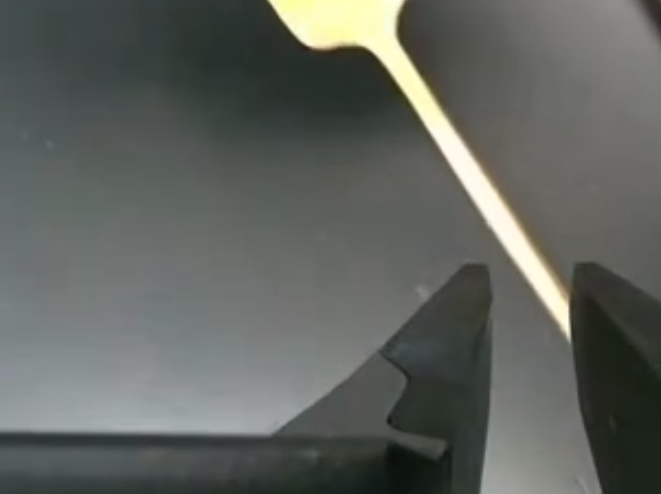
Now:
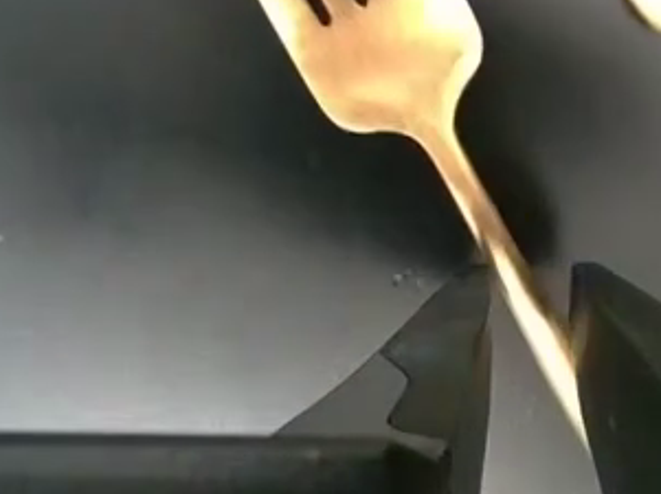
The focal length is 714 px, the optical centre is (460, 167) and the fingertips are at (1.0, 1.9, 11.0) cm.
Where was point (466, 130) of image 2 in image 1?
[408, 40]
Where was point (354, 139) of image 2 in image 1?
[320, 55]
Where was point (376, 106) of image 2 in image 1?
[335, 26]
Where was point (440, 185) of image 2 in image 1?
[394, 86]
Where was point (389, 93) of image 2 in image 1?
[344, 15]
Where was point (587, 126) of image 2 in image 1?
[504, 20]
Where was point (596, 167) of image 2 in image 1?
[515, 56]
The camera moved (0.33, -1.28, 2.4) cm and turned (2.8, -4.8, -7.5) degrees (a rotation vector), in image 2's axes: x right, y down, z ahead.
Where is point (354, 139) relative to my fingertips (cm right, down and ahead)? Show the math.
Match in image 1: (320, 55)
Lens distortion: small
Corrected for the turn = (320, 55) rotated by (-2.8, 4.8, 7.5) degrees = (395, 78)
Shift in y = 78 - 139 = -61 px
Pixels from centre = 78 - 167 = -89 px
Depth = (focal length · move down - pixels from centre · move ahead) / shift = (714 · (-1.28) - (-89) · 2.4) / (-61) = (-913.92 - (-213.6)) / (-61) = -700.32 / (-61) = 11.5 cm
Right of the camera = (x - centre x) · depth / focal length = (354 - 460) · 11.5 / 714 = -1.7 cm
Down from the camera = (y - centre y) · depth / focal length = (139 - 167) · 11.5 / 714 = -0.5 cm
From the fingertips = (right, down, depth) - fingertips = (-1.7, -0.5, 11.5) - (1.0, 1.9, 11.0) = (-2.7, -2.4, 0.5) cm
Between the fingers? no
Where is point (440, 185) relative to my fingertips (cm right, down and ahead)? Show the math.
Match in image 1: (394, 86)
Lens distortion: small
Corrected for the turn = (394, 86) rotated by (-2.8, 4.8, 7.5) degrees = (463, 117)
Shift in y = 117 - 185 = -68 px
Pixels from centre = 117 - 167 = -50 px
Depth = (focal length · move down - pixels from centre · move ahead) / shift = (714 · (-1.28) - (-50) · 2.4) / (-68) = (-913.92 - (-120)) / (-68) = -793.92 / (-68) = 11.7 cm
Right of the camera = (x - centre x) · depth / focal length = (440 - 460) · 11.7 / 714 = -0.3 cm
Down from the camera = (y - centre y) · depth / focal length = (185 - 167) · 11.7 / 714 = 0.3 cm
From the fingertips = (right, down, depth) - fingertips = (-0.3, 0.3, 11.7) - (1.0, 1.9, 11.0) = (-1.3, -1.6, 0.7) cm
Between the fingers? maybe
